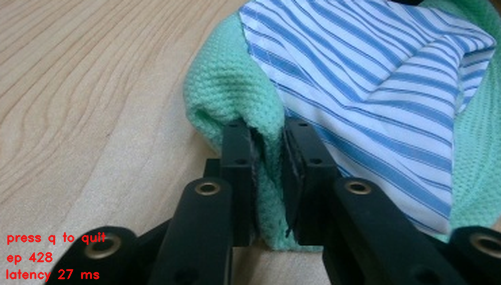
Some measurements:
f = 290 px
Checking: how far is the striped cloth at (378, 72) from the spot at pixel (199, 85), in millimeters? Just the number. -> 69
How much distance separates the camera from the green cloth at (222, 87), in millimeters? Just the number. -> 96
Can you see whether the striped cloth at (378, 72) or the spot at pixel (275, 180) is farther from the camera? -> striped cloth at (378, 72)
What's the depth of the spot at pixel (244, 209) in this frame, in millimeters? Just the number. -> 75
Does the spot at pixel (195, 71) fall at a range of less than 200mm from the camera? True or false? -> true
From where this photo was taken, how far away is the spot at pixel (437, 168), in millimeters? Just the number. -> 84
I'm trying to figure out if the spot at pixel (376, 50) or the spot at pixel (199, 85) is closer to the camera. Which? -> spot at pixel (199, 85)
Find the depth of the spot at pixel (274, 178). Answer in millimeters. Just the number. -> 93
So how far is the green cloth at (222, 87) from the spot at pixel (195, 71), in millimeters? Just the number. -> 11
